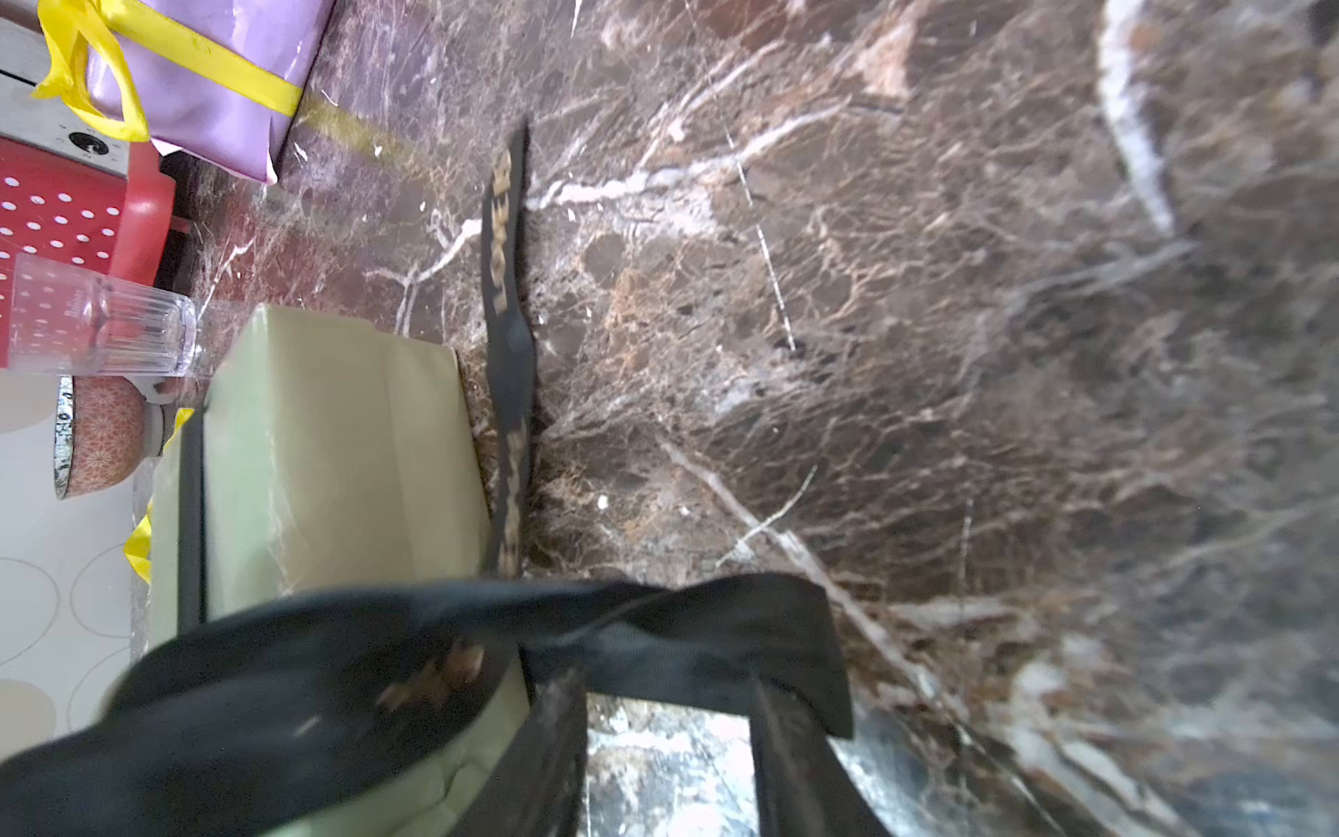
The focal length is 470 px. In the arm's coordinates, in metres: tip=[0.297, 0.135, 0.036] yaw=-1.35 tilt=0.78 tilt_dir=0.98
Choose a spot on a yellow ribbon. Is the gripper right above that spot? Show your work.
Yellow ribbon: at (225, 65)
Where the gripper would land: (730, 639)
Error right in the picture ≈ -0.285 m
Error up in the picture ≈ 0.241 m
Picture right, in the arm's axes = (cos(yaw), sin(yaw)) = (cos(-1.35), sin(-1.35)) = (0.219, -0.976)
Picture up, in the arm's axes = (-sin(yaw), cos(yaw)) = (0.976, 0.219)
Move = error right · picture right + error up · picture up = -0.285 · (0.219, -0.976) + 0.241 · (0.976, 0.219) = (0.173, 0.331) m
Goal = tip + move = (0.297, 0.135) + (0.173, 0.331) = (0.470, 0.466) m
Distance to move = √(0.173² + 0.331²) = 0.373 m
Lined up (within 0.02 m)? 0.373 ≥ 0.02, so no
